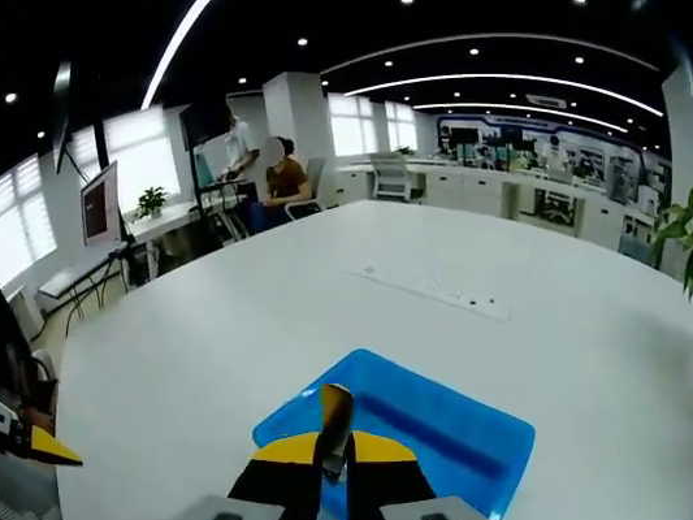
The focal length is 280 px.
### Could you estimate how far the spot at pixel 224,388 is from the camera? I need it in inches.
About 10.2 in

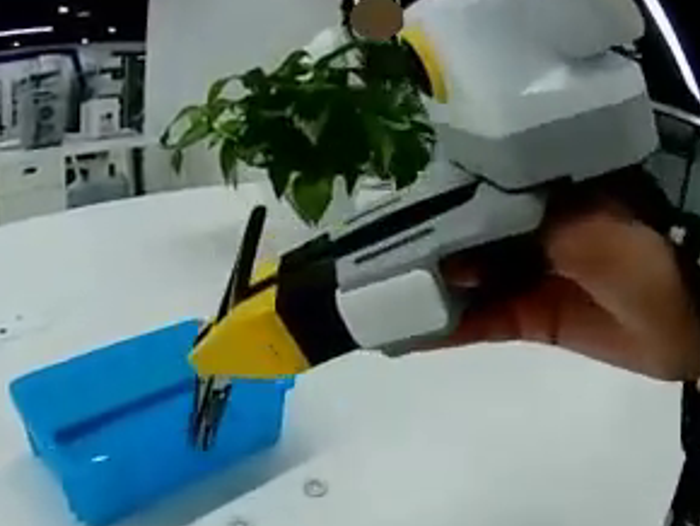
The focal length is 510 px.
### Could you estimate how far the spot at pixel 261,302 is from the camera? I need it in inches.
About 6.7 in

